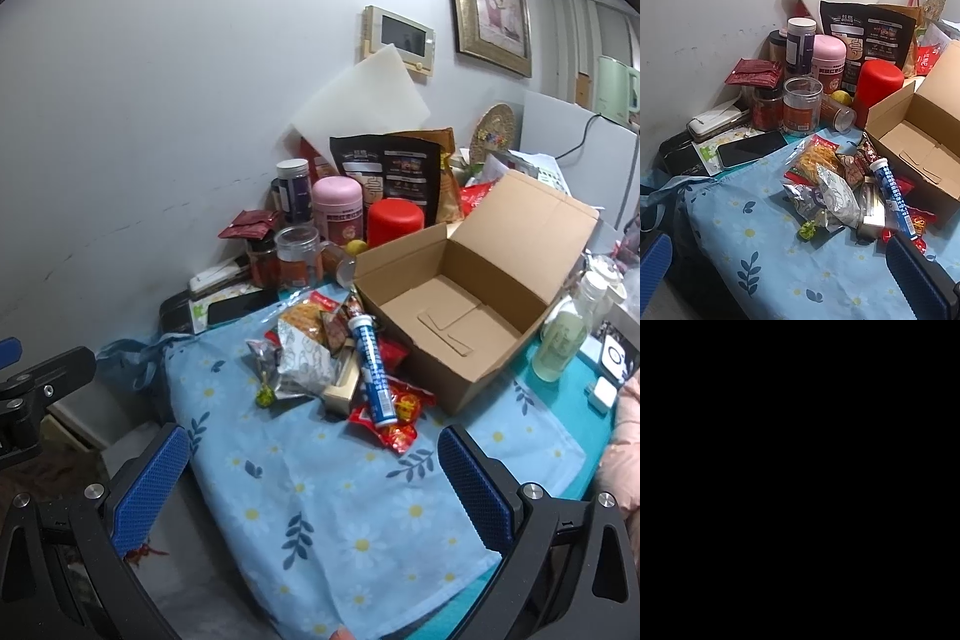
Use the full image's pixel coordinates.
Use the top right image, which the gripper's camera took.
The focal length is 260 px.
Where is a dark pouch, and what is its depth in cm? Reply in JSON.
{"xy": [866, 32], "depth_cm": 56.6}
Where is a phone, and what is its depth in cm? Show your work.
Position in the image: (752, 147)
Opposite edges: (720, 158), (784, 139)
Size in pixels = sqrt((784 - 720)**2 + (158 - 139)**2) = 67 px
True size ~ 14.3 cm
Depth = focal length * true size / size in pixels = 260 * 14.3 / 67 = 55.5 cm
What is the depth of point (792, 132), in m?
0.572
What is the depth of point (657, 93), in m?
0.503
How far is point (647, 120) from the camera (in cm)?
52.2
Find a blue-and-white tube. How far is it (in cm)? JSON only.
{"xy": [893, 194], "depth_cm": 38.7}
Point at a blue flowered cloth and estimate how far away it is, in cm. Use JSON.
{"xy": [819, 294], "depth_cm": 33.8}
